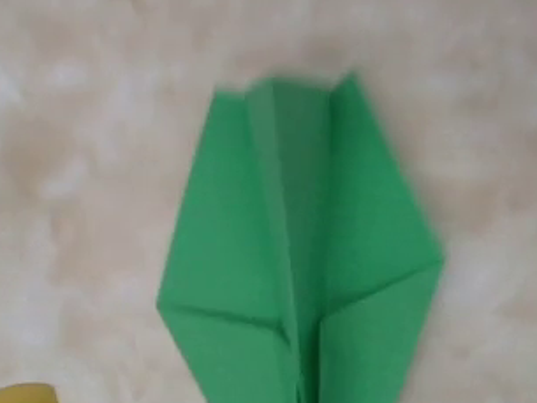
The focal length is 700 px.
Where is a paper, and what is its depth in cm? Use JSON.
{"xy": [303, 270], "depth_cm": 28.4}
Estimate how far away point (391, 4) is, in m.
0.340
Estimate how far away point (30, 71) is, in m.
0.346
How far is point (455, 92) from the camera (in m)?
0.319
